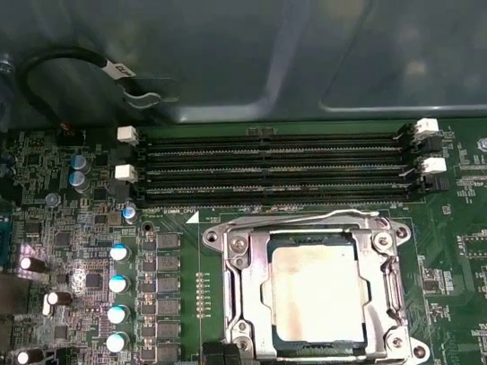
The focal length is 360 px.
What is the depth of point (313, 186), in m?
0.18
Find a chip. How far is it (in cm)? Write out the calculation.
Pixel: (169, 264)
Endpoints: (157, 263), (179, 263)
Span in the image = 179 − 157 = 22 px
Physical span ≈ 1.1 cm
Depth = focal length × physical span ÷ span in the image = 360 × 1.1 ÷ 22 = 18.0 cm
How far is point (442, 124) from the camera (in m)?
0.19
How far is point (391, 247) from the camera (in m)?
0.17
